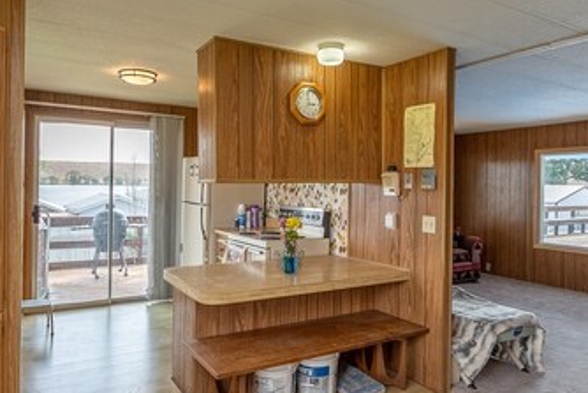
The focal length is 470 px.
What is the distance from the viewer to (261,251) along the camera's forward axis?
14.5ft

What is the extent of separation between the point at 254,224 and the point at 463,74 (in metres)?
2.76

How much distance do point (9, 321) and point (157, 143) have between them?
3753mm

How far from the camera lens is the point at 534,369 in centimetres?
375

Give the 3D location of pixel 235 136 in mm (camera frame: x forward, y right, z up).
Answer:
(3079, -388, 397)

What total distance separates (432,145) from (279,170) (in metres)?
1.10

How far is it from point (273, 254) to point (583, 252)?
4.70 metres

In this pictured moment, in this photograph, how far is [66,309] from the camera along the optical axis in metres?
5.39

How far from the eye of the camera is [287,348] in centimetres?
298

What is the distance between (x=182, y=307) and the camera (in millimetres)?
3346

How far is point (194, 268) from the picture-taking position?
3504 millimetres

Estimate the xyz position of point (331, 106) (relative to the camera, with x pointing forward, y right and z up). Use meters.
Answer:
(3.52, 0.28, 0.68)

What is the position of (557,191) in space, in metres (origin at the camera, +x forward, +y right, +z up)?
(7.07, 3.96, 0.09)

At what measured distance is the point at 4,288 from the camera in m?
2.17

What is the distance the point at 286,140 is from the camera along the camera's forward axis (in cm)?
330

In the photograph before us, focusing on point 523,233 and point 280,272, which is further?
point 523,233

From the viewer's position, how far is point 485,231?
312 inches

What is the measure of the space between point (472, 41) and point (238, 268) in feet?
7.51

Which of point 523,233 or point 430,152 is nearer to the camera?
point 430,152

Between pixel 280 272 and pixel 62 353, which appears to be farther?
pixel 62 353

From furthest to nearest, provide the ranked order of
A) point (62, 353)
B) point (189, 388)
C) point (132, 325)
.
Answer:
point (132, 325) → point (62, 353) → point (189, 388)

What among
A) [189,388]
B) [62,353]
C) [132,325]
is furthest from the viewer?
[132,325]

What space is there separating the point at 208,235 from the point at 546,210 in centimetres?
509
